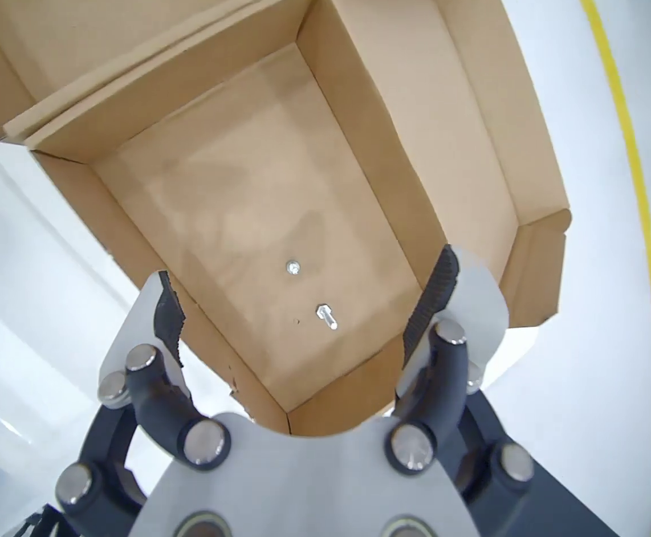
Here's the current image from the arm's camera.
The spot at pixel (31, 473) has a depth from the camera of 24.6 cm.
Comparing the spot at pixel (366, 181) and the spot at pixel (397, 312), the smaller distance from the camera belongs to the spot at pixel (366, 181).
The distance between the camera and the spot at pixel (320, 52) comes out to 20.7 cm.
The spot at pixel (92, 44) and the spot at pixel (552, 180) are 50.9 cm apart.
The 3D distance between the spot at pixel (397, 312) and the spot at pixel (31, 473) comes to 42.1 cm.
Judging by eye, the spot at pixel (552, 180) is 34.9 cm from the camera.
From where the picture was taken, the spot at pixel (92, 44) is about 18.2 cm away.
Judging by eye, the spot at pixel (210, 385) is 27.9 cm from the camera.
